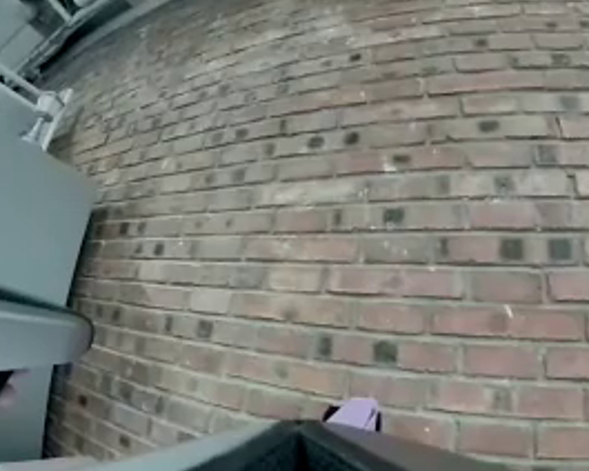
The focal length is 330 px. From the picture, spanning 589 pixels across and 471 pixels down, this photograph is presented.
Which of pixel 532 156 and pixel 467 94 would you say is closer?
pixel 532 156

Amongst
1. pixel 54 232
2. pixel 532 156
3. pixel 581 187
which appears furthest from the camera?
pixel 54 232

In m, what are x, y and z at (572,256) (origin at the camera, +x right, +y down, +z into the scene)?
(0.444, 0.028, 0.446)

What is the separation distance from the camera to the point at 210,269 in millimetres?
709

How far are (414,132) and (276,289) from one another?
1.347 feet

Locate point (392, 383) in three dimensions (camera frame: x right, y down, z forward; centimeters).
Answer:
(15.6, 23.4, 49.3)

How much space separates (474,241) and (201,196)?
60.2 centimetres

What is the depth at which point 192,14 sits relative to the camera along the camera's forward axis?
1.20 metres

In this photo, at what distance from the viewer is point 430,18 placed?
0.72 meters

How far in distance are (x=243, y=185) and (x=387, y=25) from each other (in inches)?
21.52

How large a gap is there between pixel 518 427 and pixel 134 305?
2.701 feet

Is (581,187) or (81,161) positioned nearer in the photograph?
(581,187)

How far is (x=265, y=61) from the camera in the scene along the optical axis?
34.98 inches

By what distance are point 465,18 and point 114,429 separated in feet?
4.23

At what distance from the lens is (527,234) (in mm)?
486

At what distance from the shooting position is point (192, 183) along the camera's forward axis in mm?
825

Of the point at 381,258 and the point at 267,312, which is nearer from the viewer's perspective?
the point at 381,258

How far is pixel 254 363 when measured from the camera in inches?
23.48

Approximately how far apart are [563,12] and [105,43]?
1.93 meters

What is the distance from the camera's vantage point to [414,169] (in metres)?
0.60

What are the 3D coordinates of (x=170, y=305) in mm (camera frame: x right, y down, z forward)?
(-282, 157, 722)

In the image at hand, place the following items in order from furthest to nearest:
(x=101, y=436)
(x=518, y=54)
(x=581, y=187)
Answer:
(x=101, y=436) → (x=518, y=54) → (x=581, y=187)

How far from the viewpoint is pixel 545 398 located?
39.5cm
